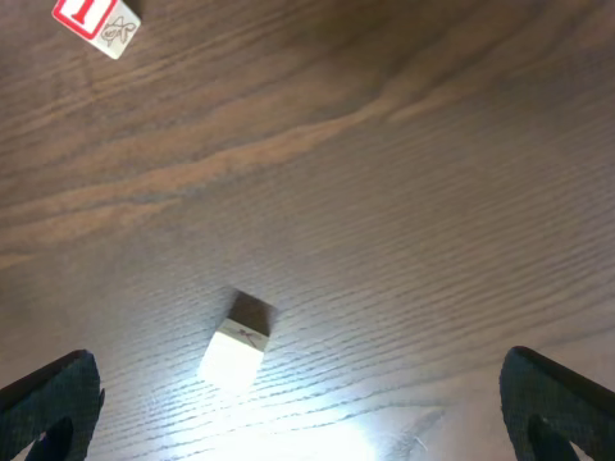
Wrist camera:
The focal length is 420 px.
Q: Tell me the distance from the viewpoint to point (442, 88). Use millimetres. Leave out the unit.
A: 254
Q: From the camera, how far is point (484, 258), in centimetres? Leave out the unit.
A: 25.9
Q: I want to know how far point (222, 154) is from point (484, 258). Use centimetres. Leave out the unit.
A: 17.5
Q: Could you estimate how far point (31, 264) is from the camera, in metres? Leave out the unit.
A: 0.266
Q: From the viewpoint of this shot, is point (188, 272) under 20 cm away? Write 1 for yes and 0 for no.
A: 0
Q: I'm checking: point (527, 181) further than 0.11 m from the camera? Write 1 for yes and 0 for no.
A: 1
